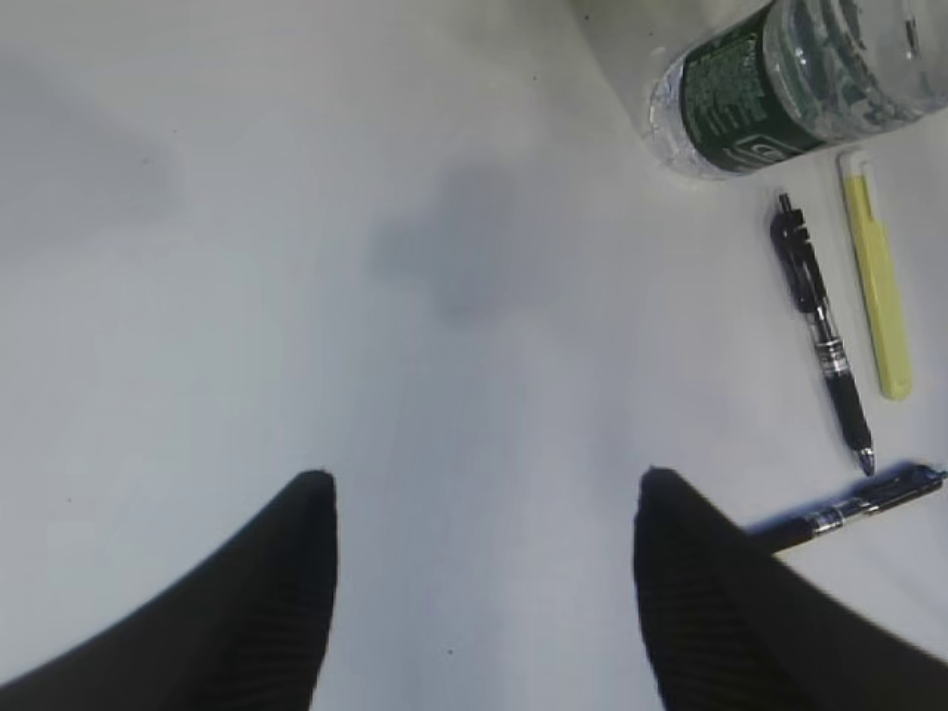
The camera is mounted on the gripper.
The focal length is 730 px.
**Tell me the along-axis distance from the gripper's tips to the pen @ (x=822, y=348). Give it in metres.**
0.229

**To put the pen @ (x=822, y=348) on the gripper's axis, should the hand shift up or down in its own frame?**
down

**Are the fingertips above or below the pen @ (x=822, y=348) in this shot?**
below

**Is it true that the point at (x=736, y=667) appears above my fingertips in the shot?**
no

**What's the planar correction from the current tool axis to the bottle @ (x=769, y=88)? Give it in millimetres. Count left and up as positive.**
[-99, 60]

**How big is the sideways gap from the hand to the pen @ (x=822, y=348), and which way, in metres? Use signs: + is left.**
-0.165

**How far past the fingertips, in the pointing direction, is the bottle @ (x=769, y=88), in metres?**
0.168

